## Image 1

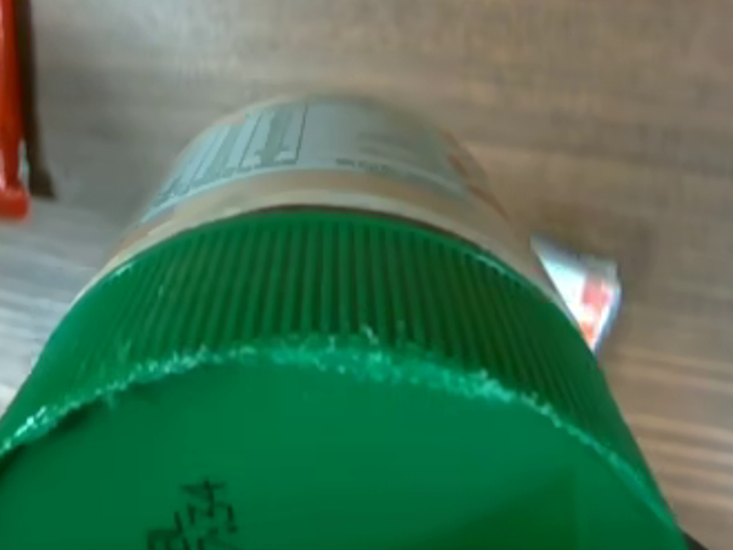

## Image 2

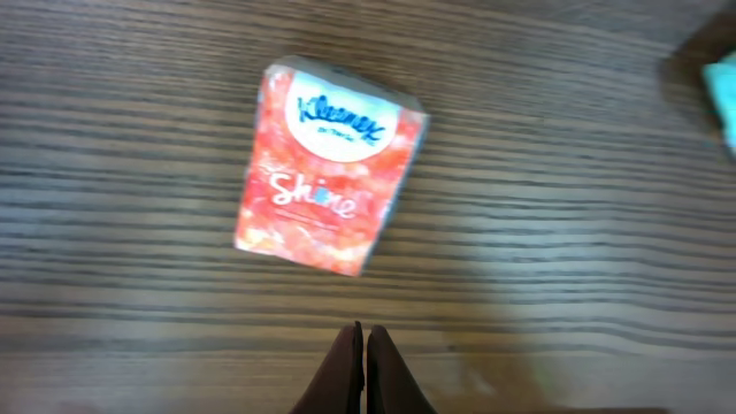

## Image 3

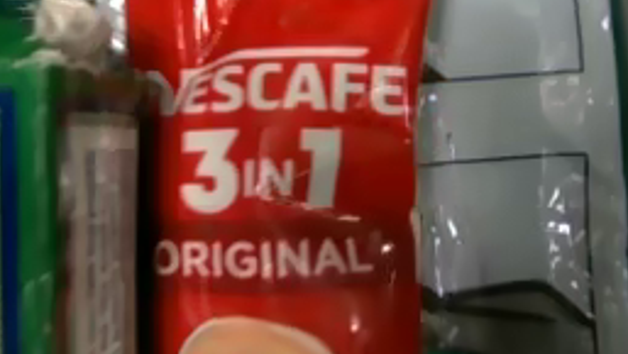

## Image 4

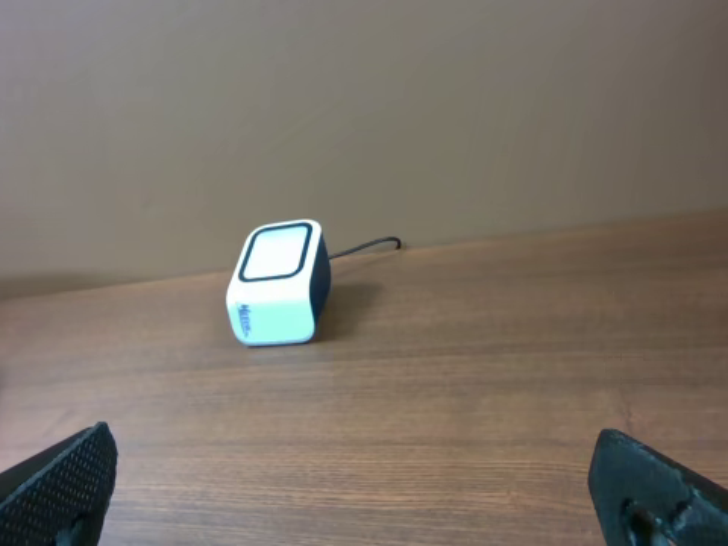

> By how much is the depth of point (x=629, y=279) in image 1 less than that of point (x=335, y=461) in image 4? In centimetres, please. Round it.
9
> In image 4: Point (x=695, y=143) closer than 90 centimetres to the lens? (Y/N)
Y
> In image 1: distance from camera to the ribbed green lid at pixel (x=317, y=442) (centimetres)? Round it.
6
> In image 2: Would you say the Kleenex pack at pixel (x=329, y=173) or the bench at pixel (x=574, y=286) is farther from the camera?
bench
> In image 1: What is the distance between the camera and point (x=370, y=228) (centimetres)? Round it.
7
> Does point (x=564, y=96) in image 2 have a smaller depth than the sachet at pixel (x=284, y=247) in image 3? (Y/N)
N
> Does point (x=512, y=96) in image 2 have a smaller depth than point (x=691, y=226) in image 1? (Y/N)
Y
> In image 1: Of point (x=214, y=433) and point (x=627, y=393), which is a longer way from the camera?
point (x=627, y=393)
